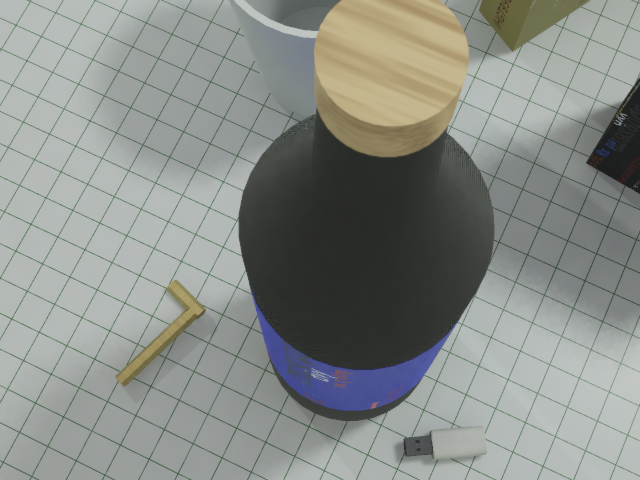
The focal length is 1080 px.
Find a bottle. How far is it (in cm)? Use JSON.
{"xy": [368, 213], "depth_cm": 25.8}
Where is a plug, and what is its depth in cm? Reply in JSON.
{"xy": [448, 443], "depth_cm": 47.6}
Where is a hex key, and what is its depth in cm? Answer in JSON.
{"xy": [166, 334], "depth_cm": 49.3}
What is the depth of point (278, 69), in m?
0.469
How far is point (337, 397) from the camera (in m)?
0.414
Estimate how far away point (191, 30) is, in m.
0.541
